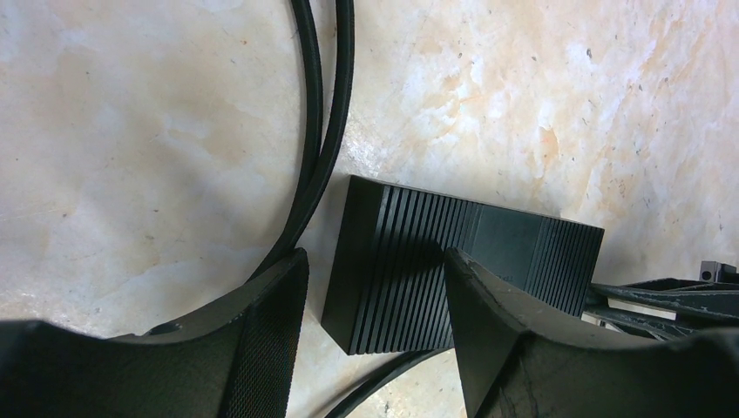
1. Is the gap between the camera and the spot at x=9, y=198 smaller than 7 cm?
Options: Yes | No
No
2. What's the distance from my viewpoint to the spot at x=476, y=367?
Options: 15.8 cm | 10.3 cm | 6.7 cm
10.3 cm
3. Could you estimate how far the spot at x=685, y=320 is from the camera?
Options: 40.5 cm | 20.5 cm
20.5 cm
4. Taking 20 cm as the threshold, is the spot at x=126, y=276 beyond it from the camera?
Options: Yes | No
No
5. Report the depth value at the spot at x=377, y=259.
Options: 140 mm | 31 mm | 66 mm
140 mm
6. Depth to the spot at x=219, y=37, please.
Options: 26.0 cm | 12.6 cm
12.6 cm
